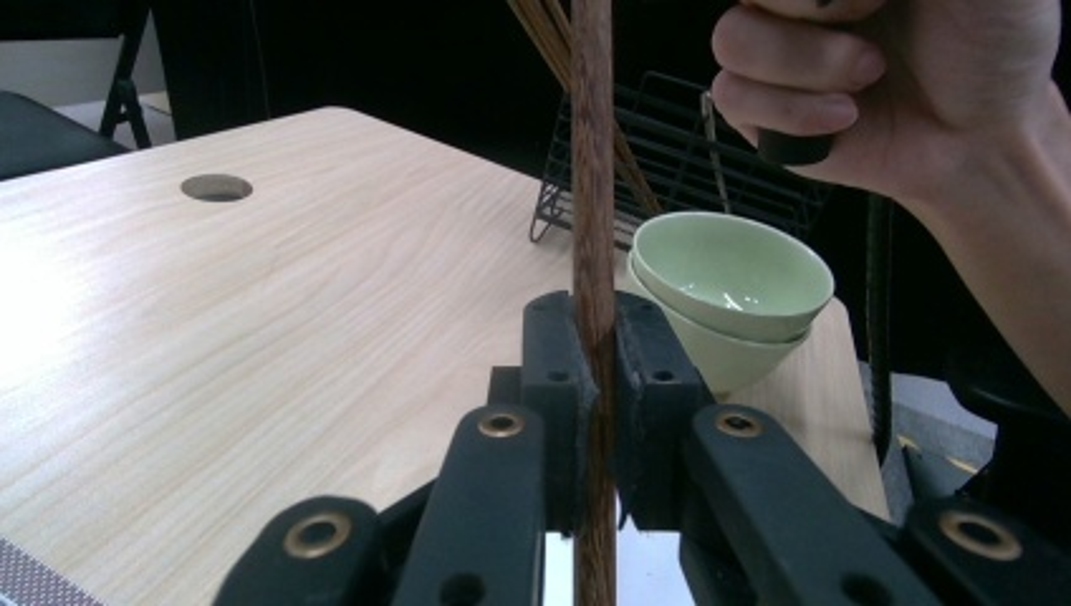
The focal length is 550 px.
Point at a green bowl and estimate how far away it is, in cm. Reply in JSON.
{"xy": [738, 276], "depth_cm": 38.8}
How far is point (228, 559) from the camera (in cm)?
20.9
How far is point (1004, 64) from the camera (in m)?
0.162
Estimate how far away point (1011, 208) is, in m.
0.193
